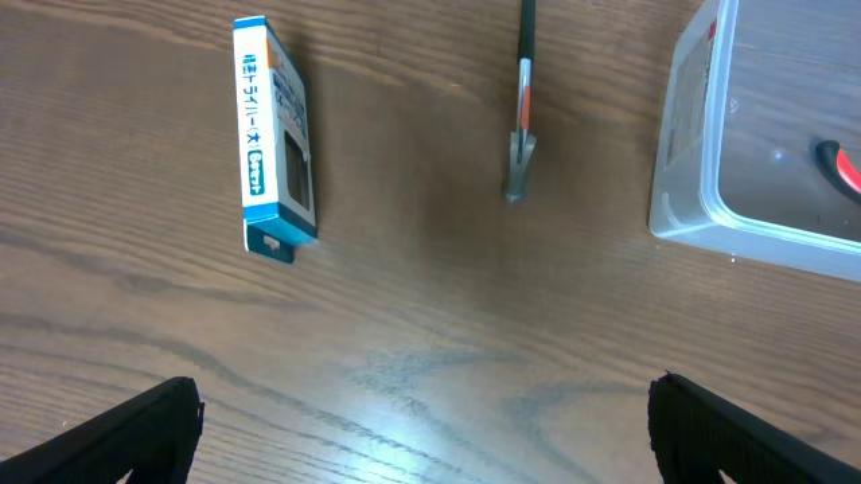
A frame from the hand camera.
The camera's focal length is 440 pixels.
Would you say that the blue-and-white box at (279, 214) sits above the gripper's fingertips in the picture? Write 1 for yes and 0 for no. 1
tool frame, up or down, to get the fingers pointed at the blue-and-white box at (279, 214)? down
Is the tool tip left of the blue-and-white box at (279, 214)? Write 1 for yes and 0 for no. 0
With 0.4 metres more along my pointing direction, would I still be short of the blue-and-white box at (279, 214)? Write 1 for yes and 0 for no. 0
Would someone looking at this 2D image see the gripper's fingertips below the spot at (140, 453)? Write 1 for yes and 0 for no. 0
